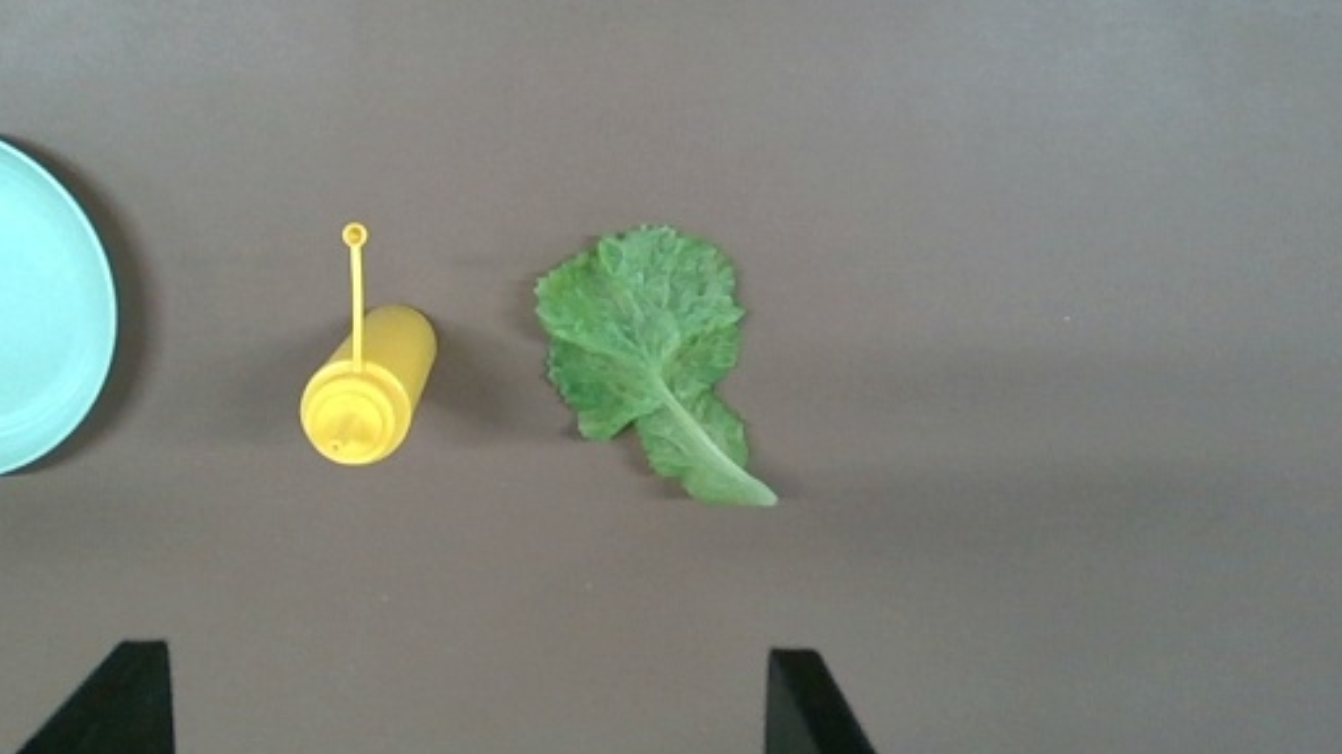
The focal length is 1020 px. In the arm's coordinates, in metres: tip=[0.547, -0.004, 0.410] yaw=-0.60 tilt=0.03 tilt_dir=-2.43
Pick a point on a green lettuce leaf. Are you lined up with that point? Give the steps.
Green lettuce leaf: pixel (650, 352)
Spot straight below the gripper: (523, 306)
Offset right in the picture ≈ 0.068 m
Offset up in the picture ≈ -0.022 m
Picture right, in the arm's axes = (cos(yaw), sin(yaw)) = (cos(-0.60), sin(-0.60)) = (0.825, -0.565)
Picture up, in the arm's axes = (-sin(yaw), cos(yaw)) = (0.565, 0.825)
Move = offset right × picture right + offset up × picture up = 0.068 × (0.825, -0.565) + (-0.022) × (0.565, 0.825) = (0.044, -0.057) m
New position = tip + move = (0.547, -0.004) + (0.044, -0.057) = (0.591, -0.061) m
Length of the move = √(0.044² + (-0.057)²) = 0.072 m
Lined up (within 0.02 m)? 0.072 ≥ 0.02, so no
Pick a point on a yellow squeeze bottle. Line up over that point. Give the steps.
Yellow squeeze bottle: pixel (370, 391)
Spot straight below the gripper: (523, 306)
Offset right in the picture ≈ -0.061 m
Offset up in the picture ≈ -0.013 m
Picture right, in the arm's axes = (cos(yaw), sin(yaw)) = (cos(-0.60), sin(-0.60)) = (0.825, -0.565)
Picture up, in the arm's axes = (-sin(yaw), cos(yaw)) = (0.565, 0.825)
Move = offset right × picture right + offset up × picture up = -0.061 × (0.825, -0.565) + (-0.013) × (0.565, 0.825) = (-0.058, 0.024) m
New position = tip + move = (0.547, -0.004) + (-0.058, 0.024) = (0.489, 0.020) m
Length of the move = √((-0.058)² + 0.024²) = 0.063 m
Already lined up (within 0.02 m)? 0.063 ≥ 0.02, so no
